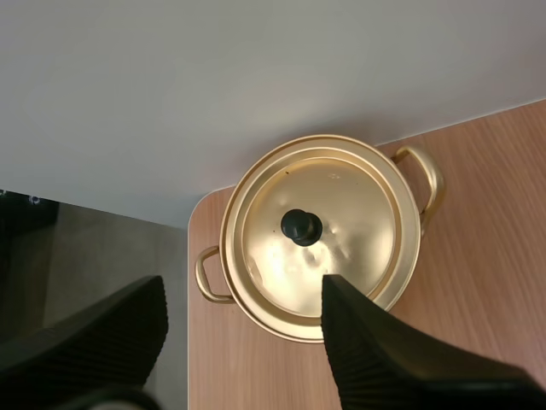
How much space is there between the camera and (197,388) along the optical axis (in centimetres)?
37.0

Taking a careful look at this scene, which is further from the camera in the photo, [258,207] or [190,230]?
[190,230]

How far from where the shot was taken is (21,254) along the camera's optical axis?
79.19 inches

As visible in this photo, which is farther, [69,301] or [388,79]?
[69,301]

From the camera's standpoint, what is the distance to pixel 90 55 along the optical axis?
0.637ft

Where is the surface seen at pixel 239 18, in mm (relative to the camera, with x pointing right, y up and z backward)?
(-22, 101, -180)

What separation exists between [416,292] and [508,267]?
7.4 cm

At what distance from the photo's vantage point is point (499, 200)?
0.914 feet

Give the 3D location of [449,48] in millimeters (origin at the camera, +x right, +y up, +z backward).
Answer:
(112, 102, -216)

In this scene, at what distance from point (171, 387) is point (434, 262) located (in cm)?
125.8

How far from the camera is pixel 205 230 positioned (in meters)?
0.421

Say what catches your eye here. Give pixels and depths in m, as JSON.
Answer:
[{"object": "black knob", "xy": [300, 227], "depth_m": 0.248}]

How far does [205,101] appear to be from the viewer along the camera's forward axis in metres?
0.248

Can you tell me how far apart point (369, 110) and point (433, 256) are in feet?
0.458

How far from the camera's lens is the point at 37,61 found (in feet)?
0.639

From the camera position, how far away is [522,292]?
0.257m

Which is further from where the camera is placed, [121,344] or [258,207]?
[258,207]

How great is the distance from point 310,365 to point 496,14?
12.20 inches
